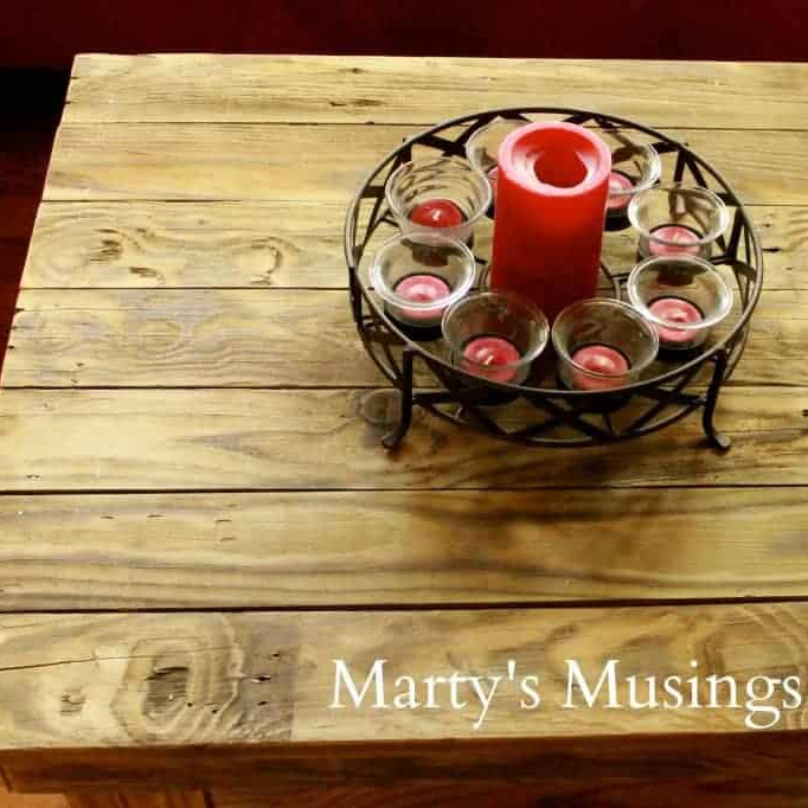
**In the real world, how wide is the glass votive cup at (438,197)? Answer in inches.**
3 in

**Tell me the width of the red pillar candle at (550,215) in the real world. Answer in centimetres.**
8 cm

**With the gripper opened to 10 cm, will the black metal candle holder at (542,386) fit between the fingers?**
no

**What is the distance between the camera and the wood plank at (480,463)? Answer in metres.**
1.36 m

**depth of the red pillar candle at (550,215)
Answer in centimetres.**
132 cm

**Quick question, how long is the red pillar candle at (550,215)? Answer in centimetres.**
14 cm

